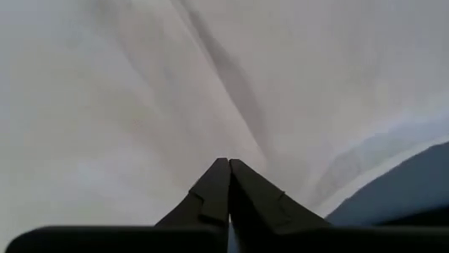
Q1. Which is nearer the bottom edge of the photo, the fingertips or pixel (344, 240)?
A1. Pixel (344, 240).

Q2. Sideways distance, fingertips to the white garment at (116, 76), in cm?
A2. Left 5.6 centimeters.

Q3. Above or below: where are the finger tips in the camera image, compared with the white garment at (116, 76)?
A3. Below.

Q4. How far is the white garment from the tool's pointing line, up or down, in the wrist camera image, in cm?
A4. Up 2.7 centimeters.

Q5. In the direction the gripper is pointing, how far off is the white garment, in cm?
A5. 5.3 centimeters.

